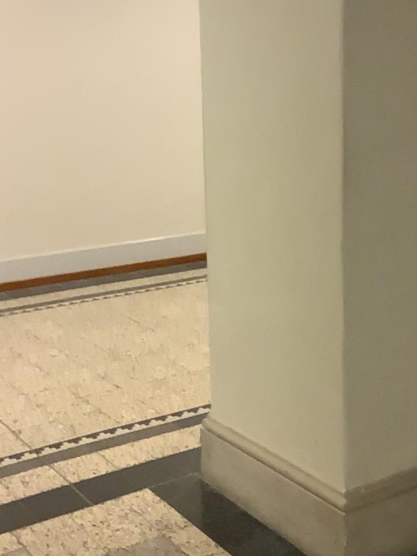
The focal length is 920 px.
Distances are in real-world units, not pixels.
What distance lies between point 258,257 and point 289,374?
1.29ft

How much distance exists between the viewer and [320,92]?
2.61 metres

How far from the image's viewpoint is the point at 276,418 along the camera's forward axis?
3.07 metres

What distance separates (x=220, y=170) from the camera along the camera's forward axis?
10.1ft

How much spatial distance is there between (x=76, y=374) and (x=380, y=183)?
7.63 ft

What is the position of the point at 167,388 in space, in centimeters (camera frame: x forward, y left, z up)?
(433, 19, -51)

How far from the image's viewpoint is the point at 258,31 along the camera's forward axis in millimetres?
2828

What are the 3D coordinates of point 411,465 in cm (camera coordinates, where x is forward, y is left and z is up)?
(291, -64, -59)

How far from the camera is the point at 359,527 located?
2.77m

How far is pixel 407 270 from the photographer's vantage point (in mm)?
2755

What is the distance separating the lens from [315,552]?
9.48 ft

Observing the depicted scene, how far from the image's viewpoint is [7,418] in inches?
161

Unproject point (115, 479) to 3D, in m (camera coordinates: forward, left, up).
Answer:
(3.48, 0.34, -0.75)

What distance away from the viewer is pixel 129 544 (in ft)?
9.87
